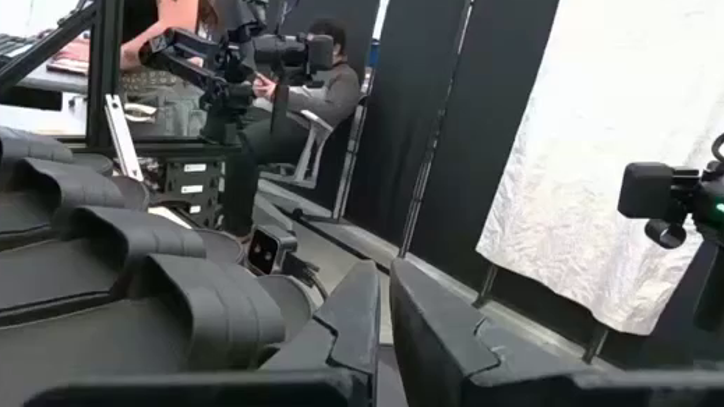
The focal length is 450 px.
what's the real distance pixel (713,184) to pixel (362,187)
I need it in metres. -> 2.53m
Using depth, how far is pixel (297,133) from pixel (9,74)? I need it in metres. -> 1.82m
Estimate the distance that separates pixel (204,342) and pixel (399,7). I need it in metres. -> 2.64m
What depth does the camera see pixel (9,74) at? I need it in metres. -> 0.59m
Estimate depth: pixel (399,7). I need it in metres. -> 2.60m
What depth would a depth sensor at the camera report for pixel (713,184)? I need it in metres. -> 0.38m
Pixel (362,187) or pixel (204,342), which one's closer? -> pixel (204,342)
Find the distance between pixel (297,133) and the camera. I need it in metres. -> 2.40m
